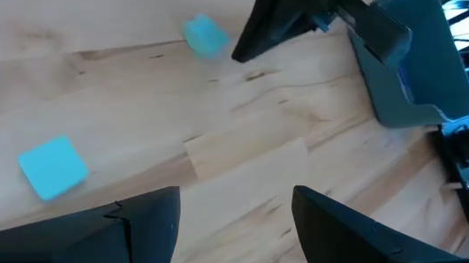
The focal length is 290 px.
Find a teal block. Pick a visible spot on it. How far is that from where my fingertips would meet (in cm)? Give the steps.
Where the fingertips would meet: at (236, 200), depth ≈ 11.0 cm
Teal block: at (53, 166), depth ≈ 16.6 cm
Forward = object depth - fingertip depth = 16.6 - 11.0 = 5.6 cm
Right of the fingertips ≈ -10.1 cm
Down from the fingertips ≈ -1.0 cm
Straight-line distance = √(forward² + right² + down²) = √(5.6² + (-10.1)² + (-1.0)²) = 11.6 cm
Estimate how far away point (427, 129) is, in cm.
49.2
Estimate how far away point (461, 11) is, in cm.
213.9
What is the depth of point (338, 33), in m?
0.411
